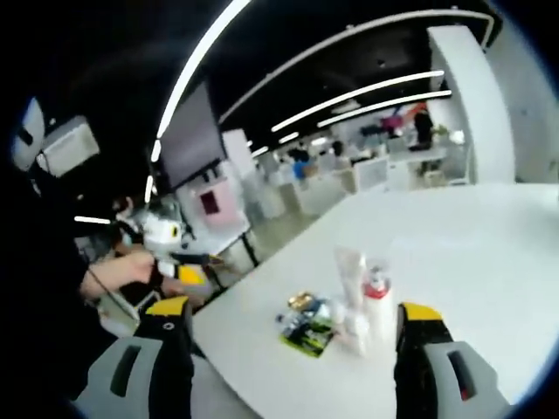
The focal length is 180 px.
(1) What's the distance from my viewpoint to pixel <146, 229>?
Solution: Around 275 millimetres.
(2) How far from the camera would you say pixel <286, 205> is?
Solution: 3960 millimetres.
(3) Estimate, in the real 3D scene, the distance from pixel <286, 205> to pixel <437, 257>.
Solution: Estimated: 3633 millimetres.
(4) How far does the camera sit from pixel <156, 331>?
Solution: 60 millimetres.
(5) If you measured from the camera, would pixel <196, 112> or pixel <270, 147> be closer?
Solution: Pixel <196, 112>, by the look of it.
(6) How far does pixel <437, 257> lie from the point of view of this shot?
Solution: 382 millimetres, roughly.
